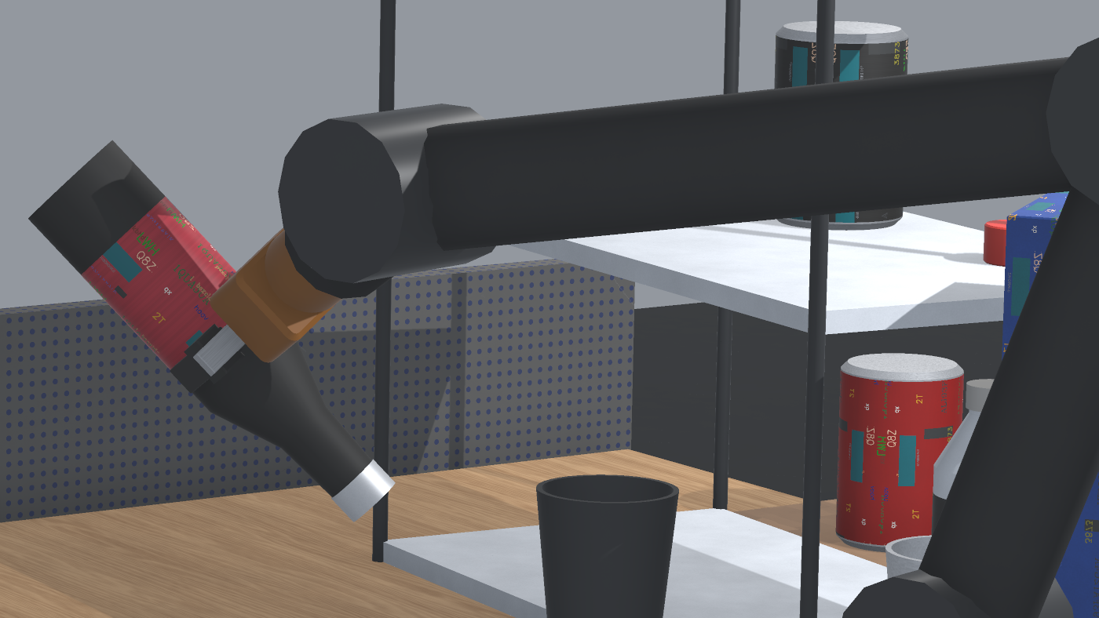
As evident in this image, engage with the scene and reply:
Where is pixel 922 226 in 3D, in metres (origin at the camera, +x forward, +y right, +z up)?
(2.863, 0.209, 0.046)

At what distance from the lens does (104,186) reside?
262.3 centimetres

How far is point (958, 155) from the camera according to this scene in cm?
230.4

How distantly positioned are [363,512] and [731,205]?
372 mm

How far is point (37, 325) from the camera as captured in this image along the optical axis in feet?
10.171

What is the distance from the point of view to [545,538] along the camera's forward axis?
265.9 cm

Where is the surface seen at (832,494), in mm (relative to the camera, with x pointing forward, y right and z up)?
(6914, 383, -252)

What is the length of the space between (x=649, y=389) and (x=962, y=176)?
5.366 m

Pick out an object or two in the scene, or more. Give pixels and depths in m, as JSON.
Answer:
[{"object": "can", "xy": [892, 444], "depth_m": 3.040}]

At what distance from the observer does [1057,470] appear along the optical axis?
2.323m

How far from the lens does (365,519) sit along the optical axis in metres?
3.121

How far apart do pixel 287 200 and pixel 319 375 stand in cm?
77.6

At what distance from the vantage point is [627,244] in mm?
2775

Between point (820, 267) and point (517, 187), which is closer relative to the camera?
point (517, 187)

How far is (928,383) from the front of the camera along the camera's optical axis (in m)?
3.035

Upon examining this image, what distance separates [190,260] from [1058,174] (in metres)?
0.536

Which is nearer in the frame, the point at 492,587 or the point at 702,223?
the point at 702,223

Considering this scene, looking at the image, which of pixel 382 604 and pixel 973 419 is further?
pixel 382 604
